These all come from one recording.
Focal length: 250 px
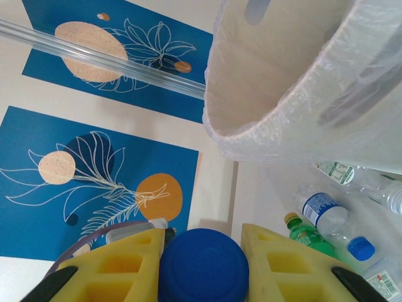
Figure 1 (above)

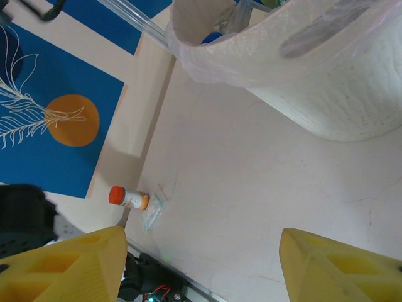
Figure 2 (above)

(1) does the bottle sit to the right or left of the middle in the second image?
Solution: Left.
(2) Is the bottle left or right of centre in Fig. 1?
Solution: Right.
